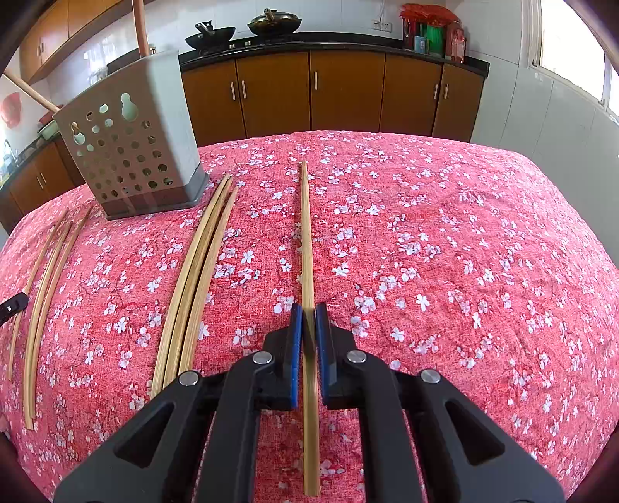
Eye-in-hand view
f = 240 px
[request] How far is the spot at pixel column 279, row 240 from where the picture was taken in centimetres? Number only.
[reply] 17.0
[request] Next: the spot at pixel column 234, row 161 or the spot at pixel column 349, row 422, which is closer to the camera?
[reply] spot at pixel column 349, row 422
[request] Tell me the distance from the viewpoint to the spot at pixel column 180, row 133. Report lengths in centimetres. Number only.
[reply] 16.6
